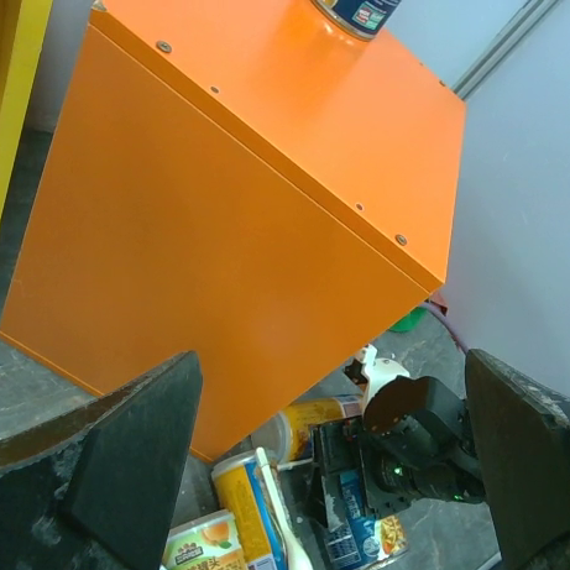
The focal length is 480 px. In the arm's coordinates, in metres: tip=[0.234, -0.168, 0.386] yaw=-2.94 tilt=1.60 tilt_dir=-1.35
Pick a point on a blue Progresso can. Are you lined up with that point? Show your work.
Blue Progresso can: at (361, 17)
Where the gripper would land if lowered vertically: (274, 403)
Gap right in the picture: about 0.041 m
Gap up in the picture: about 0.385 m
Picture right, in the arm's axes = (cos(yaw), sin(yaw)) = (cos(-2.94), sin(-2.94)) = (-0.980, -0.200)
Picture up, in the arm's axes = (-sin(yaw), cos(yaw)) = (0.200, -0.980)
Move = gap right * picture right + gap up * picture up = 0.041 * (-0.980, -0.200) + 0.385 * (0.200, -0.980) = (0.037, -0.386) m
Goal = tip + move = (0.234, -0.168) + (0.037, -0.386) = (0.271, -0.554) m
Distance to move = sqrt(0.037^2 + (-0.386)^2) = 0.388 m
Lined up (within 0.02 m)? 0.388 >= 0.02, so no
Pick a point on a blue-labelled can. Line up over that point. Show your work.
Blue-labelled can: at (361, 544)
Where the gripper would land if lowered vertically: (274, 403)
Gap right in the picture: about 0.249 m
Gap up in the picture: about 0.046 m, ignoring height (the point only appears below the landing spot because of the viewpoint)
Picture right, in the arm's axes = (cos(yaw), sin(yaw)) = (cos(-2.94), sin(-2.94)) = (-0.980, -0.200)
Picture up, in the arm's axes = (-sin(yaw), cos(yaw)) = (0.200, -0.980)
Move = gap right * picture right + gap up * picture up = 0.249 * (-0.980, -0.200) + 0.046 * (0.200, -0.980) = (-0.235, -0.095) m
Goal = tip + move = (0.234, -0.168) + (-0.235, -0.095) = (-0.001, -0.263) m
Distance to move = sqrt((-0.235)^2 + (-0.095)^2) = 0.253 m
Already lined up (within 0.02 m)? 0.253 >= 0.02, so no
